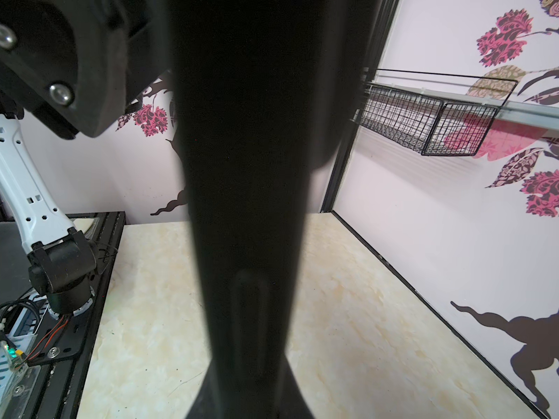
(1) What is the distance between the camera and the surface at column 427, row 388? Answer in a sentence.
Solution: From the lens, the surface at column 427, row 388 is about 457 mm away.
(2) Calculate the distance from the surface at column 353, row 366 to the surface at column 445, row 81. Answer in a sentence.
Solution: The surface at column 353, row 366 and the surface at column 445, row 81 sit about 610 mm from each other.
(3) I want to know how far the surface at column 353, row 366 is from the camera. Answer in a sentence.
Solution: The surface at column 353, row 366 has a depth from the camera of 454 mm.
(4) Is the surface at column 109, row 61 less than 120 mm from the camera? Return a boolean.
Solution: True
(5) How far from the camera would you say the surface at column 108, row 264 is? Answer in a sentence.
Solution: In this image, the depth of the surface at column 108, row 264 is roughly 491 mm.
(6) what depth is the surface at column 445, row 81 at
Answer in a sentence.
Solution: The surface at column 445, row 81 lies at roughly 588 mm from the camera.
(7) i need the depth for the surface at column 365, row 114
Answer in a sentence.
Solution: The estimated depth of the surface at column 365, row 114 from the camera is 786 mm.
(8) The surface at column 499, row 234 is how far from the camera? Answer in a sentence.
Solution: The camera sees the surface at column 499, row 234 at a depth of 544 mm.
